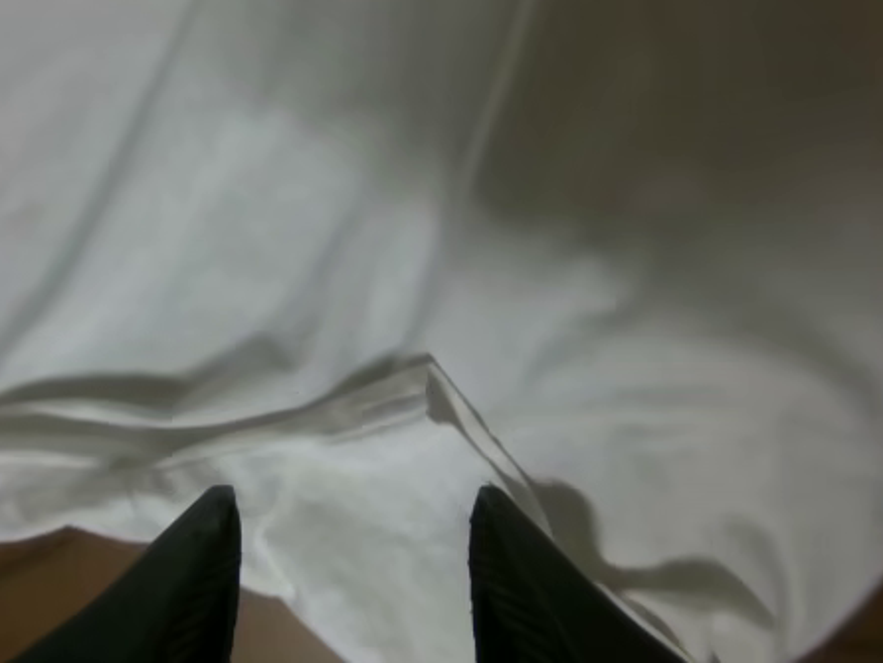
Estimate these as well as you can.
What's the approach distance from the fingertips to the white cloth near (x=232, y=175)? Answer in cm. 10.9 cm from the fingertips.
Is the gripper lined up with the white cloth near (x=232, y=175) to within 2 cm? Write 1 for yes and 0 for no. 0
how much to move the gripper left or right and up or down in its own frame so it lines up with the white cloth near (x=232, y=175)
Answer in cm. Shift 3.6 cm left and 2.9 cm up.
